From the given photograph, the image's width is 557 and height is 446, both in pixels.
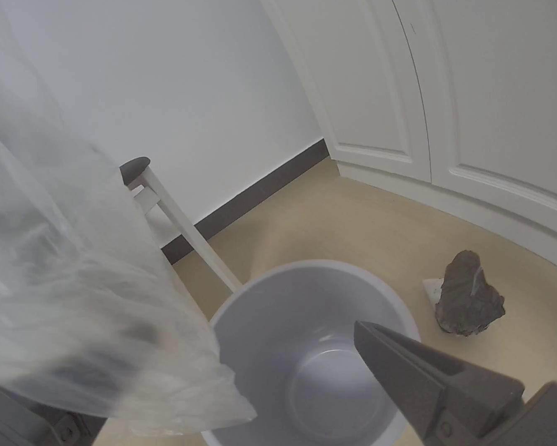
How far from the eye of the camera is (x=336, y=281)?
0.251m

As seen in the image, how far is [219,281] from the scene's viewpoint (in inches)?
26.18

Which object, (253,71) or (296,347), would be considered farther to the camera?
(253,71)

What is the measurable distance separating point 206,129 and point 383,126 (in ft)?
1.966

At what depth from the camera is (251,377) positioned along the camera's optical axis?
0.273 metres

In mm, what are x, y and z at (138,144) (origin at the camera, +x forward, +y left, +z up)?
(644, 499, 285)

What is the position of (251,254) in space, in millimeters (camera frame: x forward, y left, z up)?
(715, 92, -106)

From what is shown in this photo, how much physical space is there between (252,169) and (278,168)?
0.387 feet

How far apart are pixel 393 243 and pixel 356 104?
37.4cm

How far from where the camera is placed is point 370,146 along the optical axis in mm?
581

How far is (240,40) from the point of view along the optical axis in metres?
0.653

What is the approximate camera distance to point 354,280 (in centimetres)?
22.7

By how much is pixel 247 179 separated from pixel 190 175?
0.239 meters

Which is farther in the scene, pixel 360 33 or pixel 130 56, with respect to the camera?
pixel 130 56

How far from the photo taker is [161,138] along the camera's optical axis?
0.676 metres

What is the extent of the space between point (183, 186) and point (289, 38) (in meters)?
0.637

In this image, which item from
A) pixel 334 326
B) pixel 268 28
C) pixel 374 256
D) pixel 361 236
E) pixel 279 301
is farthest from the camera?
pixel 268 28

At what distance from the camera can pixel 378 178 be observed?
661 millimetres

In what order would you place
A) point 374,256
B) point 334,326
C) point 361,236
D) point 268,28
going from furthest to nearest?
point 268,28
point 361,236
point 374,256
point 334,326

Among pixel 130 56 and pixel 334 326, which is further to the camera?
pixel 130 56

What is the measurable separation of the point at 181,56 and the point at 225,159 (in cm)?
42.7

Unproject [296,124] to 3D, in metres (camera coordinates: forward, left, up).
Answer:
(0.894, -0.085, 0.430)

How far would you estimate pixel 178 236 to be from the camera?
83.8cm
